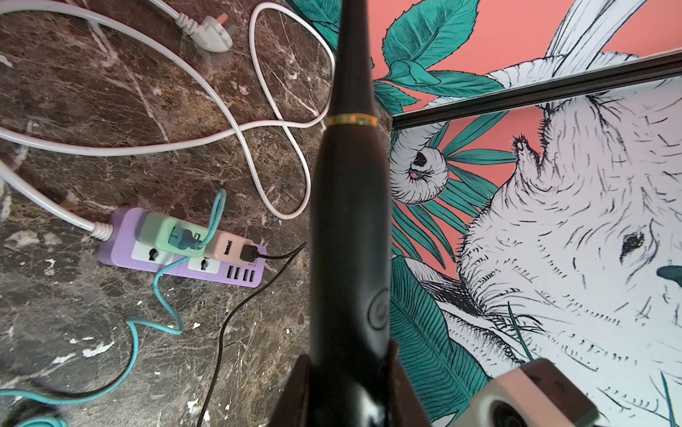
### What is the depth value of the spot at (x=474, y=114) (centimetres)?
71.9

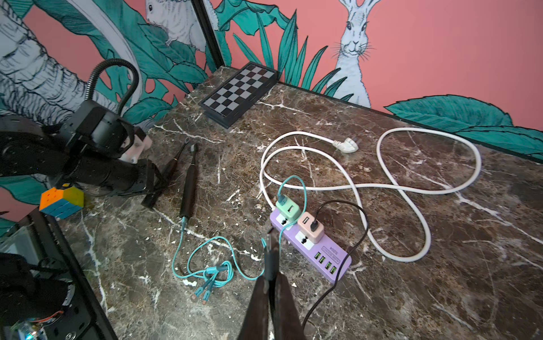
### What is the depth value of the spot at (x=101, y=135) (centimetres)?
31.0

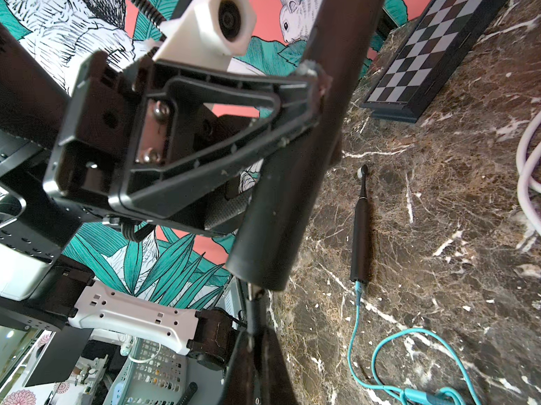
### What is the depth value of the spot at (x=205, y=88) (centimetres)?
9.7

